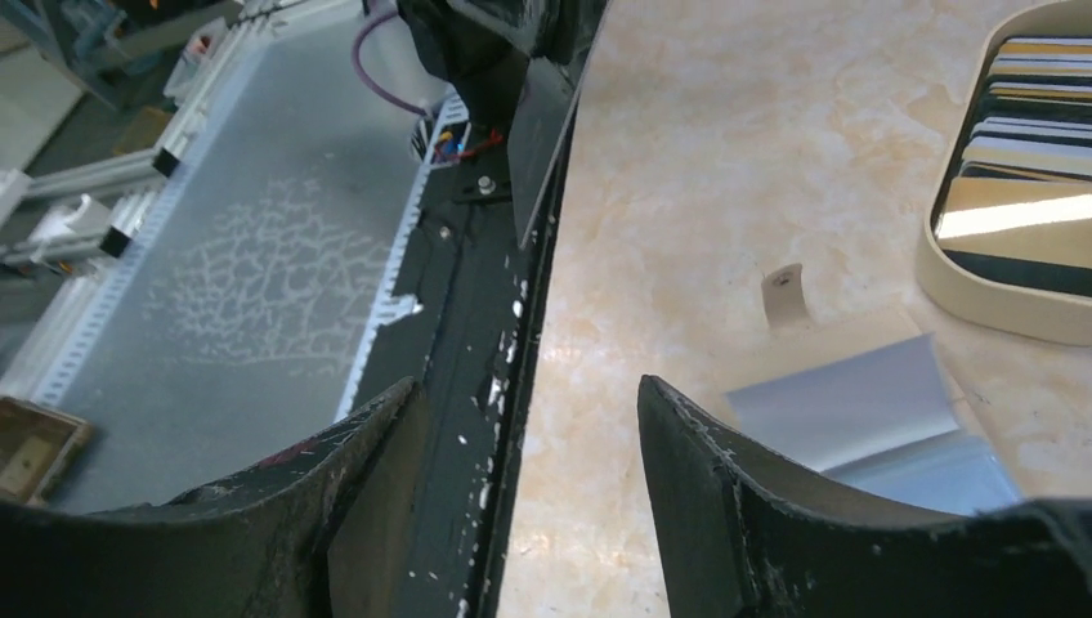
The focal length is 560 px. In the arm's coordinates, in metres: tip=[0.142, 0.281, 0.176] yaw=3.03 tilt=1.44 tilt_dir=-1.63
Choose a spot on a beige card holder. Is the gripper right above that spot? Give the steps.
Beige card holder: at (1048, 316)
Going straight down, the gripper lands at: (644, 520)
Gap right in the image ≈ 0.189 m
Gap up in the image ≈ 0.065 m
Image right, in the arm's axes = (cos(yaw), sin(yaw)) = (cos(3.03), sin(3.03)) = (-0.994, 0.111)
Image up, in the arm's axes = (-sin(yaw), cos(yaw)) = (-0.111, -0.994)
Move = gap right · image right + gap up · image up = 0.189 · (-0.994, 0.111) + 0.065 · (-0.111, -0.994) = (-0.195, -0.044) m
Goal = tip + move = (0.142, 0.281) + (-0.195, -0.044) = (-0.053, 0.237) m
Length of the move = √((-0.195)² + (-0.044)²) = 0.200 m
Lined up (within 0.02 m)? 0.200 ≥ 0.02, so no
